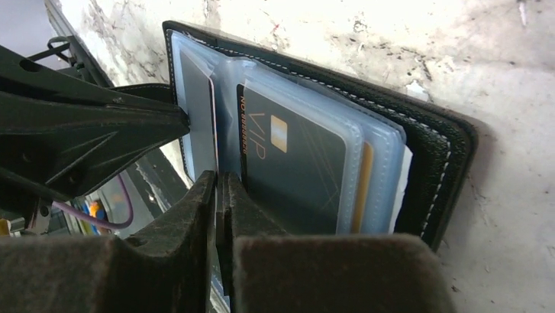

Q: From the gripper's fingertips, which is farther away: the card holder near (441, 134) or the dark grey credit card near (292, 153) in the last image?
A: card holder
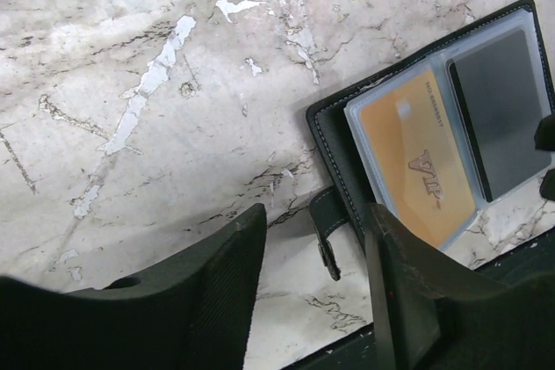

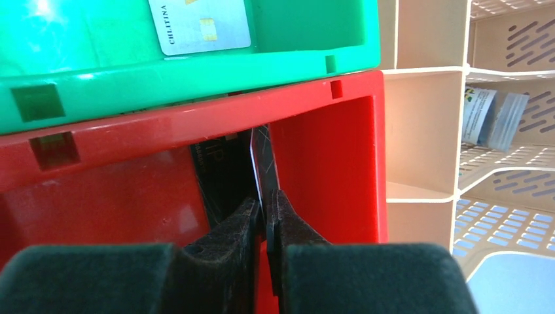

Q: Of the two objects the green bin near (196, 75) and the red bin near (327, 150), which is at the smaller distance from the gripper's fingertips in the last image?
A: red bin
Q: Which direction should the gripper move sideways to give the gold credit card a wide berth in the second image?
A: left
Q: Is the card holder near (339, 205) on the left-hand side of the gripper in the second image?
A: No
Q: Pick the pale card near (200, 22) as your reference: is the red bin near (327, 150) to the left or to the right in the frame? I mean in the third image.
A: right
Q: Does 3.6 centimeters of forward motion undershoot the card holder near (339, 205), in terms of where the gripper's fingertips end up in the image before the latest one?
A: No
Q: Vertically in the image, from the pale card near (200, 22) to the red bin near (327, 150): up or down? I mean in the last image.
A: down
